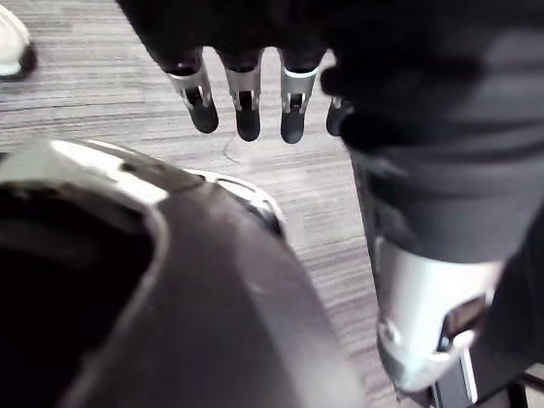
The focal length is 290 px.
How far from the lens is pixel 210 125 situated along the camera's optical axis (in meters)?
0.174

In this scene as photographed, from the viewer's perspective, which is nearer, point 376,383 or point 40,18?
point 40,18

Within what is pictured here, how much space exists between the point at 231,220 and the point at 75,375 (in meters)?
0.079

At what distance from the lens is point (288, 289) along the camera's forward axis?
4.63 inches

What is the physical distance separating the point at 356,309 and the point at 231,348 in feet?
2.122

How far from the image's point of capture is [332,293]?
65.7 cm

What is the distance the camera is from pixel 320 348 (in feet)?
0.345

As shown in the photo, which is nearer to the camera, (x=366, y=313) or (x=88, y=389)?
(x=88, y=389)

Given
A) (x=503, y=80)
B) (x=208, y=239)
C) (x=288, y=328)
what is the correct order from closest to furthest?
(x=503, y=80) → (x=288, y=328) → (x=208, y=239)

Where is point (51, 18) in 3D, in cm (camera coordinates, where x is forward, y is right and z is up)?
(53.8, -39.5, 33.1)

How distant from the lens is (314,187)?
0.667 metres

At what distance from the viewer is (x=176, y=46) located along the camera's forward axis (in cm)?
9.8

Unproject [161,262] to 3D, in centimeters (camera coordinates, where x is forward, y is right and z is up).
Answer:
(11.0, -4.1, -2.2)

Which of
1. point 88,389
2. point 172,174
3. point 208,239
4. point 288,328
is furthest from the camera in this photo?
point 172,174

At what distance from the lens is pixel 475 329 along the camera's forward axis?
8.4 centimetres

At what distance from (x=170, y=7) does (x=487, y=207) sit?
0.091 metres

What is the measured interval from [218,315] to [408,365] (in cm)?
6.4

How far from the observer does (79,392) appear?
0.240 feet

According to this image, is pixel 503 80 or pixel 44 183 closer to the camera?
pixel 503 80

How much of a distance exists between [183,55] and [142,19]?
0.023 m

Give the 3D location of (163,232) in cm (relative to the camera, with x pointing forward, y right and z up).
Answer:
(12.1, -4.4, -1.2)

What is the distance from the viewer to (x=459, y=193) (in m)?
0.060

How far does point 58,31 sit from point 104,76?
10.3 centimetres
